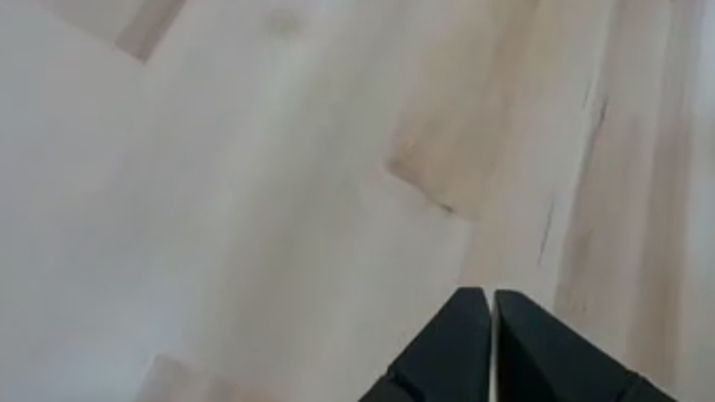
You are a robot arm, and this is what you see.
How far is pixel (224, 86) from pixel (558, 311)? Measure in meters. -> 0.156 meters
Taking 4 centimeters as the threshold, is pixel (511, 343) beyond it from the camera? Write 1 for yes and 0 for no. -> 1
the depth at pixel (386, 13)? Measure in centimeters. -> 27.6 centimeters
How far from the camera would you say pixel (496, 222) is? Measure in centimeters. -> 27.2 centimeters
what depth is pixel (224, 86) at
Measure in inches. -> 9.2 inches
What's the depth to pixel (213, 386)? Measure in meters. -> 0.203 meters
